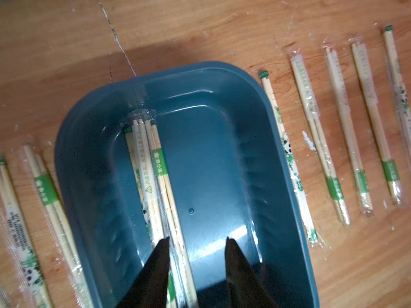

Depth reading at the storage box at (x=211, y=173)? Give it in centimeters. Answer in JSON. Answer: {"answer_cm": 19.5}
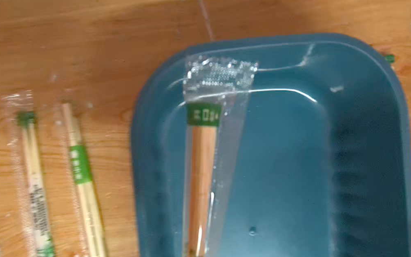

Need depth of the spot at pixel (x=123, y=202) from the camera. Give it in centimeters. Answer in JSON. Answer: {"answer_cm": 20.9}
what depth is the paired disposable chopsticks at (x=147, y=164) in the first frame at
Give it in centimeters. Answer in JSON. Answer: {"answer_cm": 17.3}
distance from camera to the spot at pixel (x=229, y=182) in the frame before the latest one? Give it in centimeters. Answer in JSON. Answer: {"answer_cm": 20.0}
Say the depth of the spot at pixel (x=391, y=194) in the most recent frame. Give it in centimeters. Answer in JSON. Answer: {"answer_cm": 18.3}
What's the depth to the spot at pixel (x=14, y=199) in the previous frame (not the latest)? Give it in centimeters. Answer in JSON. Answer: {"answer_cm": 15.8}
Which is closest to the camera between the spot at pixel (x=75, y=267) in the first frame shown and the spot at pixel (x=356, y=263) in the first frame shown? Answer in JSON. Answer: {"answer": "spot at pixel (x=75, y=267) in the first frame shown"}
